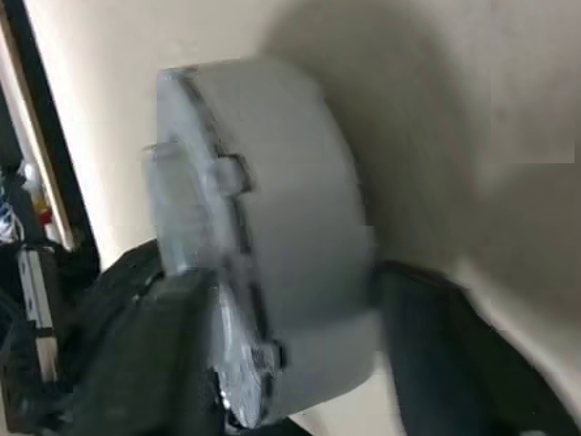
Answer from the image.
depth from camera for the spot at [179, 106]
I need it in millimeters. Digits only. -> 105
What's the camera's distance to the spot at [543, 295]? I need it in millimeters. Digits only. -> 100
Tell me the distance between the camera and the spot at [551, 18]. I need it in millimeters. Digits only. -> 86
